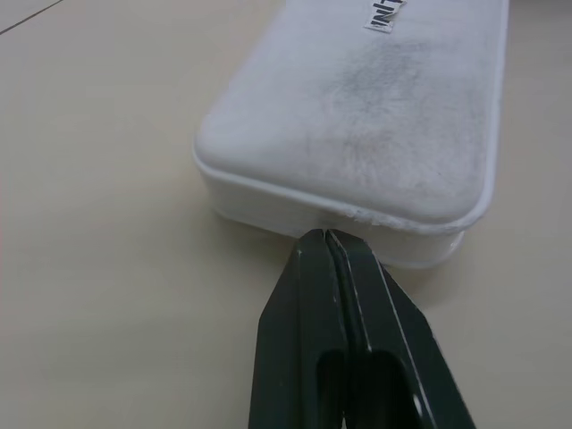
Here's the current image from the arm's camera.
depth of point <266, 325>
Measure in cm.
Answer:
6.2
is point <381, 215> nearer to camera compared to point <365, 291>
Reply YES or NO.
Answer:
NO
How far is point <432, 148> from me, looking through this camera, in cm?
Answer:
8.9
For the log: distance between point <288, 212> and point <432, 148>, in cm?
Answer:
4.1
